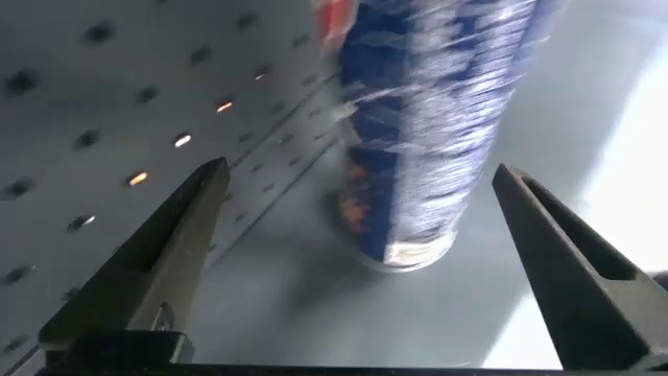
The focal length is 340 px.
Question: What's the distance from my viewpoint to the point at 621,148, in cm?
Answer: It's roughly 24.0 centimetres from the lens.

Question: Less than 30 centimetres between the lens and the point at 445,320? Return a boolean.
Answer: True

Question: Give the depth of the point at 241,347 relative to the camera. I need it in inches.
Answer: Roughly 7.0 inches from the viewpoint.

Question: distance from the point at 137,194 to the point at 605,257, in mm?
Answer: Roughly 162 millimetres.

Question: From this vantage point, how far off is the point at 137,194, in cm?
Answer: Approximately 14.4 centimetres.

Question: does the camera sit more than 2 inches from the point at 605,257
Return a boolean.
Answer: True

